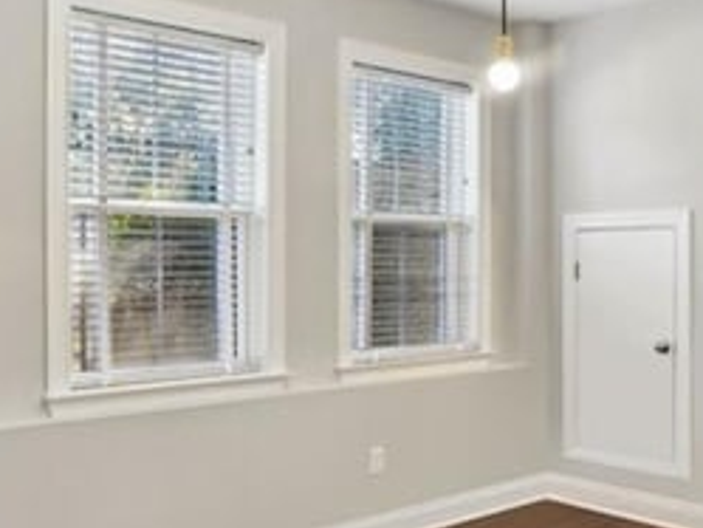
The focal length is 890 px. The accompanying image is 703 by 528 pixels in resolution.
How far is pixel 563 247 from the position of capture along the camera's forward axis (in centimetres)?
482

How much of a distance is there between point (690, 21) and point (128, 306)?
9.48 ft

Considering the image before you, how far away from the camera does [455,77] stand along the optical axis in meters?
4.54

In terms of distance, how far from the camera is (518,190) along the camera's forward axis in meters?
4.86

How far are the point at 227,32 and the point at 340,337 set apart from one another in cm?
140

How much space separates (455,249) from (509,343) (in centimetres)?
61

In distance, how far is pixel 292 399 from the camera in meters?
3.88

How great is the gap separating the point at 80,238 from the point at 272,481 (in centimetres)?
128

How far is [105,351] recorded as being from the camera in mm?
3429

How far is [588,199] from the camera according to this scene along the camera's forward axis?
467 cm

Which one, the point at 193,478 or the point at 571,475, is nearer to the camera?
the point at 193,478

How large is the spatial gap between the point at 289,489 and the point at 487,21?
2583mm

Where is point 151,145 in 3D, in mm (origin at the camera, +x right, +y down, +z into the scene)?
(-765, -458, 3552)

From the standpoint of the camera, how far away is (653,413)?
4.38 m

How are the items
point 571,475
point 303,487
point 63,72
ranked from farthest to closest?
point 571,475, point 303,487, point 63,72

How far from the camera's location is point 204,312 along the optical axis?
3.73 m

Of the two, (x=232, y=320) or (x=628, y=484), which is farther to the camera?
(x=628, y=484)

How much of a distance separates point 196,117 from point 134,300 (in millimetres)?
776

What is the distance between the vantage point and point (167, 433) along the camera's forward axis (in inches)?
138

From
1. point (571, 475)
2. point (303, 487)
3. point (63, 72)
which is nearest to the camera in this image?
point (63, 72)

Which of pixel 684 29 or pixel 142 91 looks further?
pixel 684 29

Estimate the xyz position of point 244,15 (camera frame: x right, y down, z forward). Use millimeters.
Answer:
(-430, -1021, 3746)

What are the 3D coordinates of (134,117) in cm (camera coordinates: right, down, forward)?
(-82, -56, 351)
